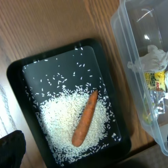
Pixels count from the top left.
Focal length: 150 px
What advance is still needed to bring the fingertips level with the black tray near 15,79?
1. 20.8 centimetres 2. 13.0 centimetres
1
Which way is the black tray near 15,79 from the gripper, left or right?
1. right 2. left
2
